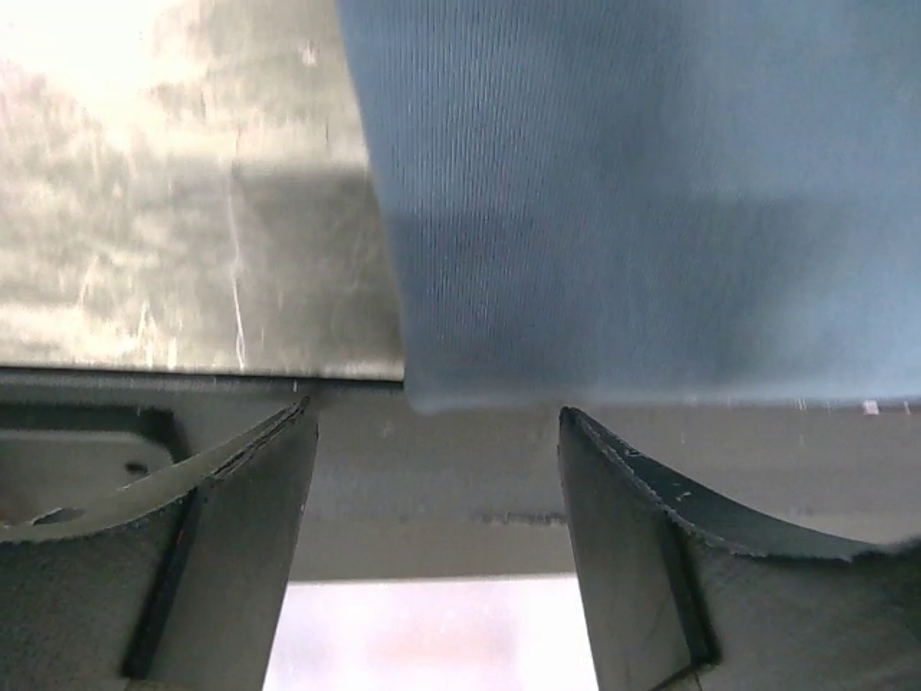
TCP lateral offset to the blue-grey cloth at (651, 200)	right: 44 millimetres
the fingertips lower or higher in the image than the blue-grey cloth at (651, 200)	lower
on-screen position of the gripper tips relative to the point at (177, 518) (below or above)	above
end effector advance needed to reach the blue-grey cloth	13 millimetres
